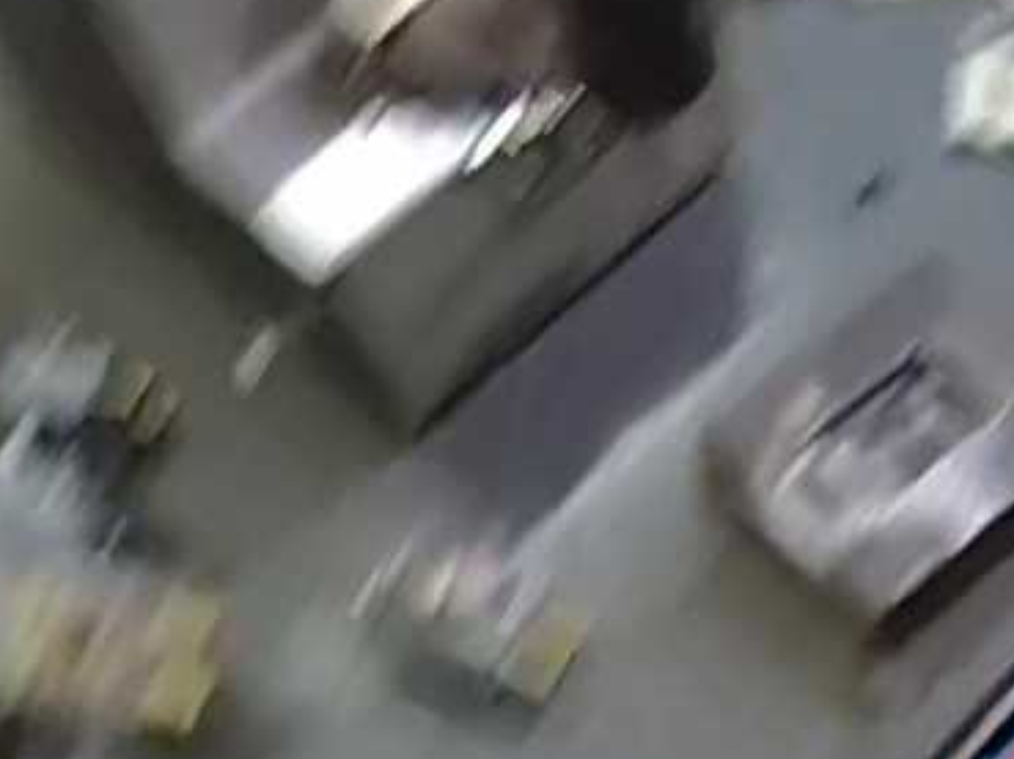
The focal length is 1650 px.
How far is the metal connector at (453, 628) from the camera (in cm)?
39.1
